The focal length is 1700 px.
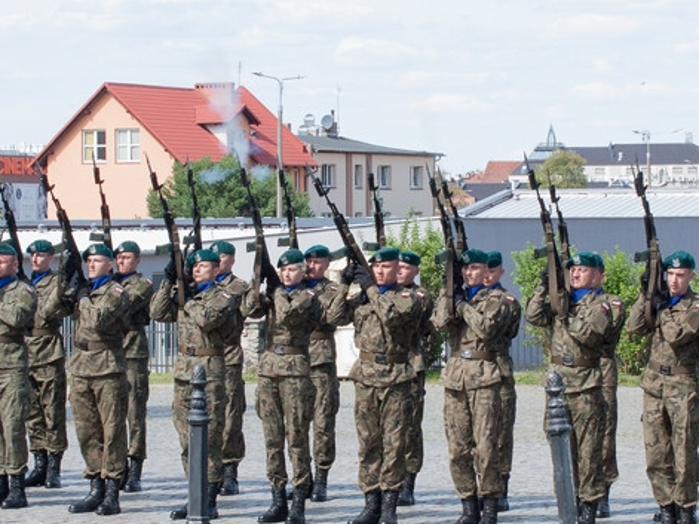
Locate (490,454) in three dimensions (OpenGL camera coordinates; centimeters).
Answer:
(89, -122, -1066)

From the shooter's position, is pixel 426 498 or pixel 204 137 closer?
pixel 426 498

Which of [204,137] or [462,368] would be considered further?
[204,137]

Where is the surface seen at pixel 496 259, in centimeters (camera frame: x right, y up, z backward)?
(97, 2, -1123)

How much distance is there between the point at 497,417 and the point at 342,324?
4.43 ft

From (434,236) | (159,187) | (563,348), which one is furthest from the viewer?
(434,236)

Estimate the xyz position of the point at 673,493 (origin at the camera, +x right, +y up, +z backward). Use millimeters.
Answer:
(1953, -1397, -10172)

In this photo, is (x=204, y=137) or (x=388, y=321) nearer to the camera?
(x=388, y=321)

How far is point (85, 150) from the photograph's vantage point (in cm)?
6440

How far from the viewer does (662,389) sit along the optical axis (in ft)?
33.5

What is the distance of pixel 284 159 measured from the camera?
196 ft

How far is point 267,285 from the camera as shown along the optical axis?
39.4ft

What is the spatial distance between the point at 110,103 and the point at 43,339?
51992mm

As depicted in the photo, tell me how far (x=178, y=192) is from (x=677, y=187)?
53.3ft

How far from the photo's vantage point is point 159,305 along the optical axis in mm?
11932

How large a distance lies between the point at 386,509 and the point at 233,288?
6.48ft

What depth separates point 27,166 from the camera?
244 feet

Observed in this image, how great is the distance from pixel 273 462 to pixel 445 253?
1851 mm

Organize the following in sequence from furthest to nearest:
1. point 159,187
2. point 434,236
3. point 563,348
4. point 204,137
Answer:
point 204,137 > point 434,236 > point 159,187 > point 563,348

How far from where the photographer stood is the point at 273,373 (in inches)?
456

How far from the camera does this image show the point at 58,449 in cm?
1264

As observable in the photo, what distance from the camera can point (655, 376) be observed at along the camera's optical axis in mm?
10263

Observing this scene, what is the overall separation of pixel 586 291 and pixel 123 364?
3.32m
